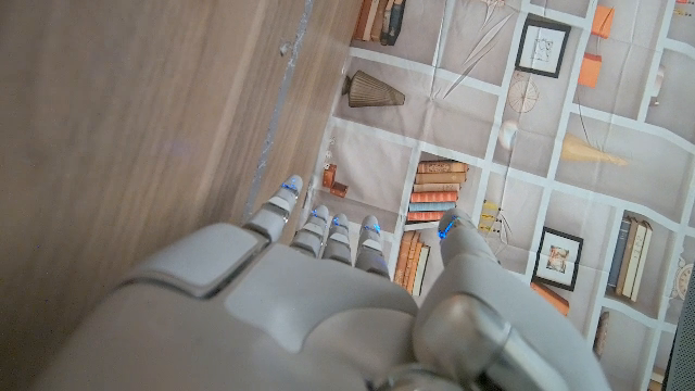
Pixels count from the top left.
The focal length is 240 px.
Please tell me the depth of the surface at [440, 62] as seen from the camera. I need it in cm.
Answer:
51.9 centimeters
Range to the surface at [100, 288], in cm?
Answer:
11.1 centimeters
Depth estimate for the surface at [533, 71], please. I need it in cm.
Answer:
51.8 centimeters
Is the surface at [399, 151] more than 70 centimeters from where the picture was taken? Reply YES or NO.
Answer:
NO
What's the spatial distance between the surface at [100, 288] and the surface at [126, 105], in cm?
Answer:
7.8 centimeters
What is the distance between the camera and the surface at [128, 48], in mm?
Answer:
95 millimeters
